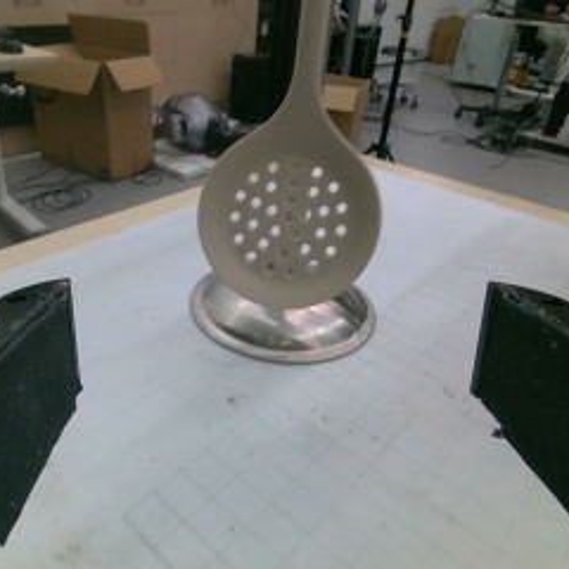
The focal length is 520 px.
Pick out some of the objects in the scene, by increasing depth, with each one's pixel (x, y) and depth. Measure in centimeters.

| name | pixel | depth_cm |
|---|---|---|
| round metal stand | [330, 330] | 39.2 |
| black tripod | [380, 148] | 187.4 |
| brown cardboard box | [91, 105] | 220.0 |
| brown cardboard box | [344, 98] | 271.2 |
| brown cardboard box | [449, 29] | 479.3 |

